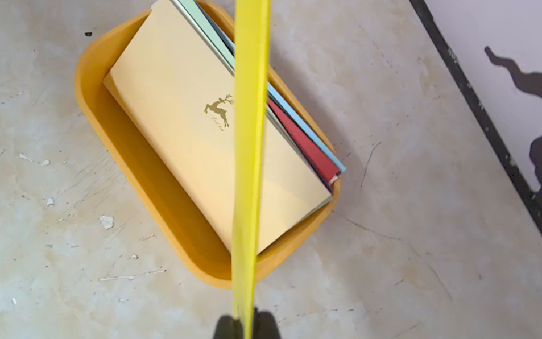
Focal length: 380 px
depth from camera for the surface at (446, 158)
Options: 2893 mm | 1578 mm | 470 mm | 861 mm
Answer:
470 mm
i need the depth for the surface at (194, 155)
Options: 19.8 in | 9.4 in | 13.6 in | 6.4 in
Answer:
13.6 in
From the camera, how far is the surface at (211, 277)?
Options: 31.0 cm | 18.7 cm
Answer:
31.0 cm
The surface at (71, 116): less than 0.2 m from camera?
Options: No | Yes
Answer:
No
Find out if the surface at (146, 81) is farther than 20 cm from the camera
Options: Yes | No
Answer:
Yes
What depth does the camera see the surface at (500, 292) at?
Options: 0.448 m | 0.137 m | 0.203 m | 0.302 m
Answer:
0.448 m
